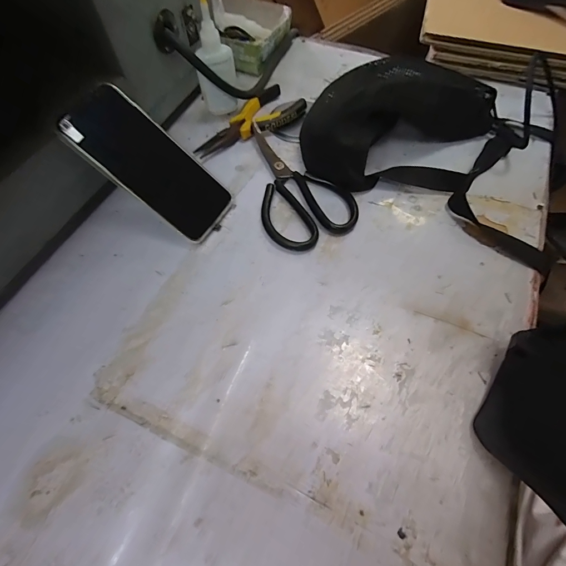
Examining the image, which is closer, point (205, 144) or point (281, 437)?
point (281, 437)

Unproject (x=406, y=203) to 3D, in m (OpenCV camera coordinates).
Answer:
(0.142, -0.091, 0.362)

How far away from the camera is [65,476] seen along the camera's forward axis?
0.24 meters

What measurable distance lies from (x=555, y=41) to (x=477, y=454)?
23.47 inches

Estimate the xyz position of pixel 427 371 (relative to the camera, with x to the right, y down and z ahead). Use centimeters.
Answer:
(12.6, 7.7, 27.4)

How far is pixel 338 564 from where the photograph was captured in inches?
8.54

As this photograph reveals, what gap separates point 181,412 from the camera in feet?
0.86

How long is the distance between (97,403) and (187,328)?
0.09 m

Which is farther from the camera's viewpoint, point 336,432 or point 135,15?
point 135,15

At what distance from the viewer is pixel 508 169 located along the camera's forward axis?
38.0 centimetres

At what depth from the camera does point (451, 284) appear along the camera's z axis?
312mm

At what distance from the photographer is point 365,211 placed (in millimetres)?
355

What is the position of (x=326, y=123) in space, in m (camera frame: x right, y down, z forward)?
(0.045, -0.166, 0.327)

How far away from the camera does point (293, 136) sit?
412 mm

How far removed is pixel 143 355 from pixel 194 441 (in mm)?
90

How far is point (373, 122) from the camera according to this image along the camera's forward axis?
0.33 metres

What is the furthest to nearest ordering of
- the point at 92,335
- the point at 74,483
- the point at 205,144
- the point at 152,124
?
the point at 205,144 → the point at 152,124 → the point at 92,335 → the point at 74,483

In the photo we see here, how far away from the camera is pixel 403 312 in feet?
0.98

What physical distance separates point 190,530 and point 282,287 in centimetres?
20.5

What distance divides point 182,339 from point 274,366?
3.53 inches

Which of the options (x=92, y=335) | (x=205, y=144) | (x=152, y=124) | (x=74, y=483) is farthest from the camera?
(x=205, y=144)

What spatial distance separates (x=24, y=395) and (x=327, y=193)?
0.35 m
